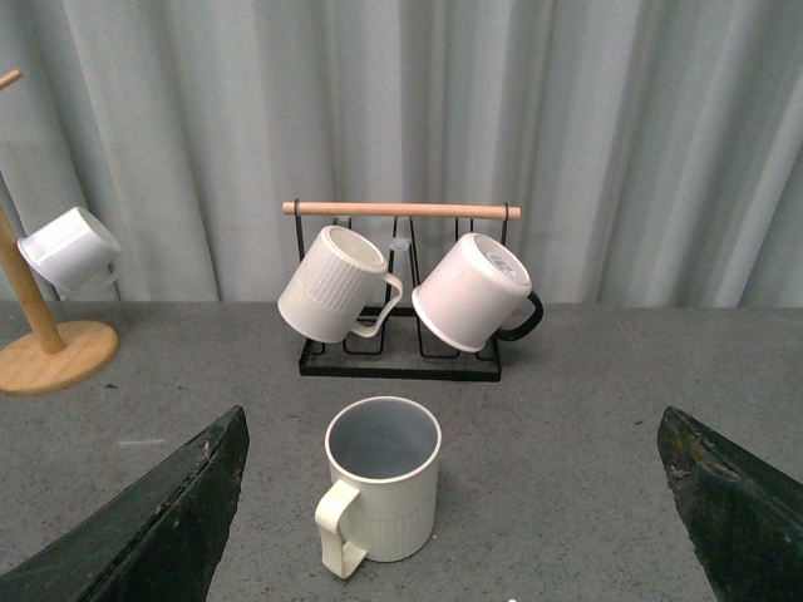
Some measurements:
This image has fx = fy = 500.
- the cup at pixel (374,514) width (real): 74 millimetres
